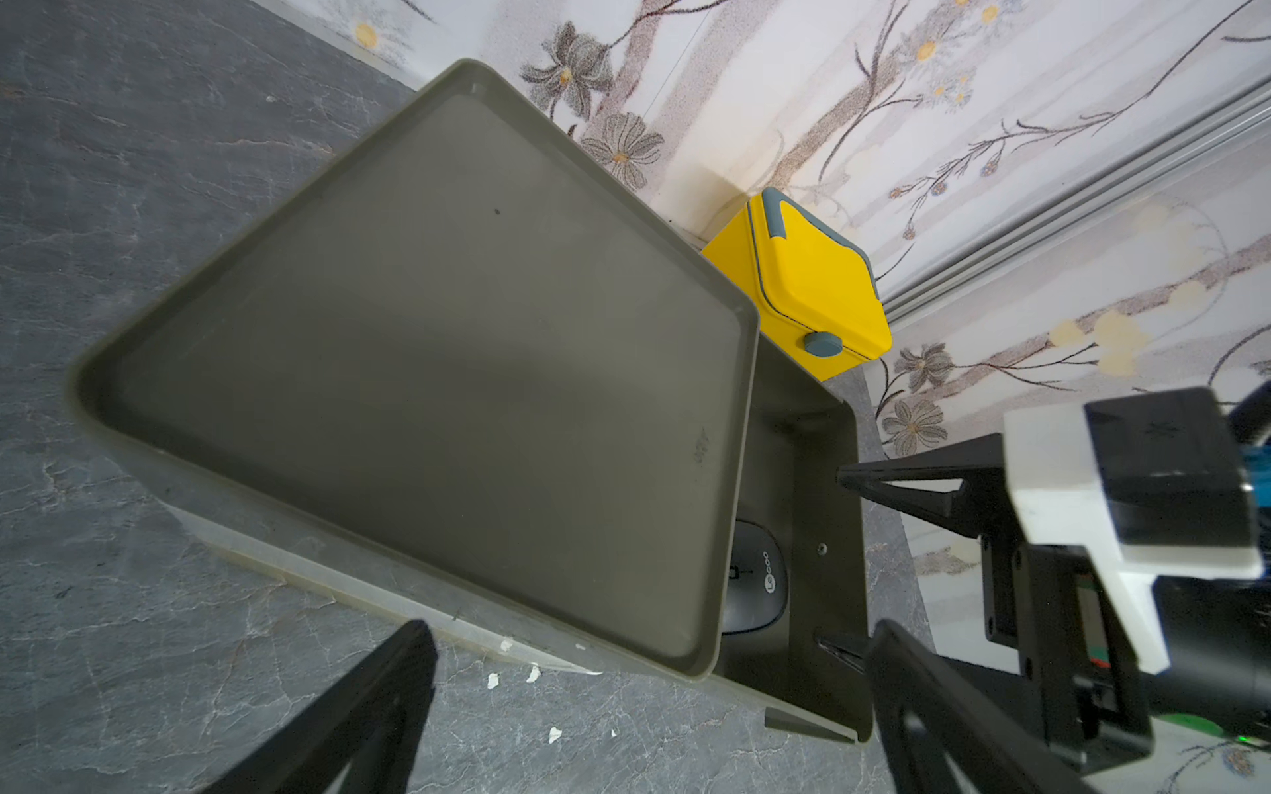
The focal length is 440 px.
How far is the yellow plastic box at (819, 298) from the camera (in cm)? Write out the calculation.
Physical span ≈ 24.1 cm
Opposite edges: (733, 218), (880, 355)
Apparent span = sqrt((880 - 733)^2 + (355 - 218)^2) = 201 px
Depth = focal length * physical span / apparent span = 440 * 24.1 / 201 = 52.8 cm
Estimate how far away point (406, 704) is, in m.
0.086
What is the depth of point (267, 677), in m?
0.245
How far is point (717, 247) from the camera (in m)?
0.557
